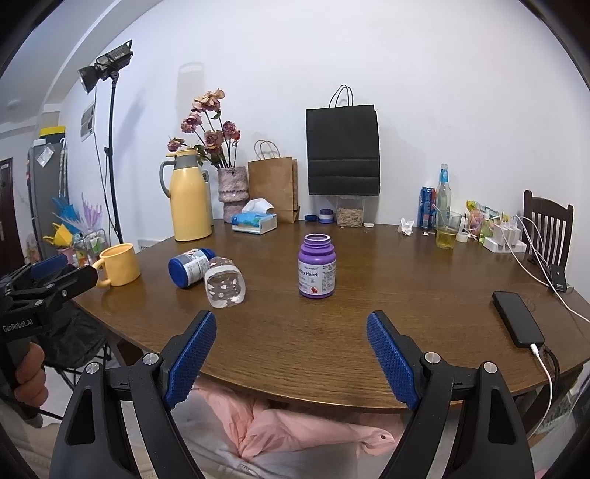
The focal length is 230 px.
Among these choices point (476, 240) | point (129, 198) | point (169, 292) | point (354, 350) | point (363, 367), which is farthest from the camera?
point (129, 198)

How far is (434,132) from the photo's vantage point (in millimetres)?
668

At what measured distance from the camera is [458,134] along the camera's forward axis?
63.1 cm

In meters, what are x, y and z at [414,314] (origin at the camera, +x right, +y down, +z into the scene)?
(0.193, 0.102, 0.306)

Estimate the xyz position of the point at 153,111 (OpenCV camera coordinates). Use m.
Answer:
(-0.815, -0.820, 0.978)

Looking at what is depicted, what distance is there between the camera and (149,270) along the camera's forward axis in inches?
19.36

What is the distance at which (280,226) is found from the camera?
0.853 m

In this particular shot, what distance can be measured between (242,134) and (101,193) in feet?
4.602

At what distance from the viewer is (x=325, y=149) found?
2.373 ft

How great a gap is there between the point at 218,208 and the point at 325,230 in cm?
53.4

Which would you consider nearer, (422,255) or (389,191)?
(422,255)

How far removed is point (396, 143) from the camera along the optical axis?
738mm

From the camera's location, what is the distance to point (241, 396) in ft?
1.099

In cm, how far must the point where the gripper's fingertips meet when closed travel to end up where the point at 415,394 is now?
8.4

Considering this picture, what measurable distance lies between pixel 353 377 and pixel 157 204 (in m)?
1.367

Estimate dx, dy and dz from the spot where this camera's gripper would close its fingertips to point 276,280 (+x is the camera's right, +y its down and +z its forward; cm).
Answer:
(-2.9, 2.4, 31.1)

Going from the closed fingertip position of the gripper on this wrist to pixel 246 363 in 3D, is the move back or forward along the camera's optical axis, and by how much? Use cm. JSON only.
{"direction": "forward", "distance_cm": 11.0}

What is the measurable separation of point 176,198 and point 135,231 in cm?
98.1

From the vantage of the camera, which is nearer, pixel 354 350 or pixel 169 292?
pixel 354 350

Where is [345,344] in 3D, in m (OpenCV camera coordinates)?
(0.069, 0.121, 0.266)

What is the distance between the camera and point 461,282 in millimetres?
380

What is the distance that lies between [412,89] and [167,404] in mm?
1032

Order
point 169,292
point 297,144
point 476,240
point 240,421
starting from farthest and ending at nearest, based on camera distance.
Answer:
point 297,144 > point 476,240 > point 169,292 > point 240,421

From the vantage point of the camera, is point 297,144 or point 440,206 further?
point 297,144

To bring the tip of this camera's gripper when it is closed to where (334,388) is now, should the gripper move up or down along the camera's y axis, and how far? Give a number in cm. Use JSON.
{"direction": "down", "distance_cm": 10.8}

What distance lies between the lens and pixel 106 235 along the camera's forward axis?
56.89 inches

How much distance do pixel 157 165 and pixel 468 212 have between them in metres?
1.583
